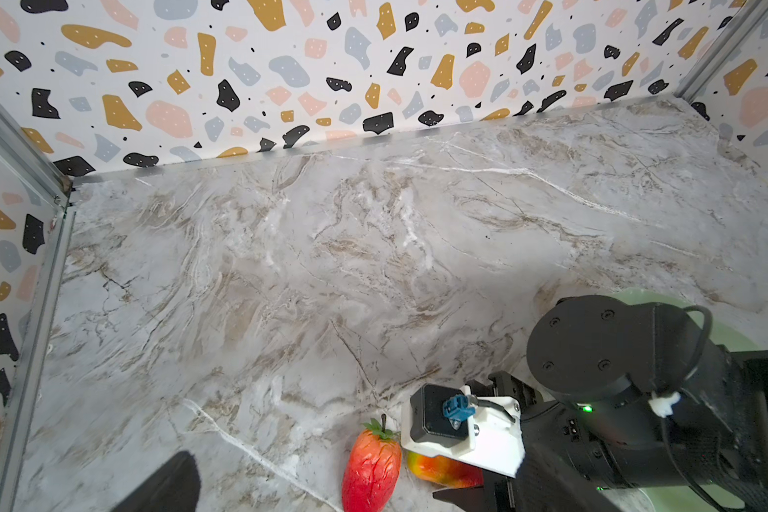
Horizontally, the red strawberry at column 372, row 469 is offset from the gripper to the right.
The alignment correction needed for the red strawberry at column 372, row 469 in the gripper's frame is 0.6in right and 7.2in down.
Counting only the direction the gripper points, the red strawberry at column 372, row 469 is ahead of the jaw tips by 5.1in.
